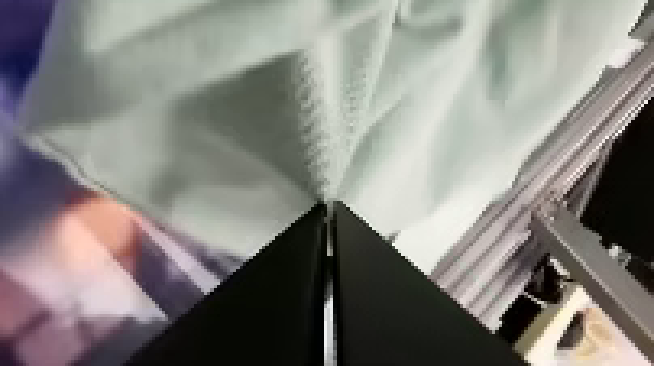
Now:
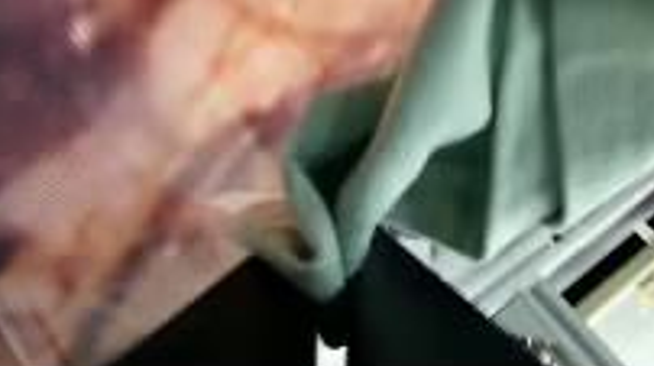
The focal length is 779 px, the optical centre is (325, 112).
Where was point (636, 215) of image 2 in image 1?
[507, 291]
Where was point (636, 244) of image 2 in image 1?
[530, 315]
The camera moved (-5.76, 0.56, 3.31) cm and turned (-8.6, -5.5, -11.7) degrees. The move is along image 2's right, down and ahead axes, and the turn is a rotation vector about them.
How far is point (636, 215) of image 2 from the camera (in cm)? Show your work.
Same point in image 1: (507, 291)
Lens distortion: small
With the camera's turn undone = (507, 291) rotated by (8.6, 5.5, 11.7) degrees = (553, 215)
Disparity in x = 553 - 636 = -83 px
Pixels from centre = 553 - 325 = 228 px
Depth = (focal length * move right - pixels from centre * move ahead) / disparity = (779 * (-5.76) - 228 * 3.31) / (-83) = (-4487.04 - 754.68) / (-83) = -5241.72 / (-83) = 63.2 cm
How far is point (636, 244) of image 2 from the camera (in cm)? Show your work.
Same point in image 1: (530, 315)
Lens distortion: small
With the camera's turn undone = (530, 315) rotated by (8.6, 5.5, 11.7) degrees = (570, 243)
Disparity in x = 570 - 636 = -66 px
Pixels from centre = 570 - 325 = 245 px
Depth = (focal length * move right - pixels from centre * move ahead) / disparity = (779 * (-5.76) - 245 * 3.31) / (-66) = (-4487.04 - 810.95) / (-66) = -5297.99 / (-66) = 80.3 cm
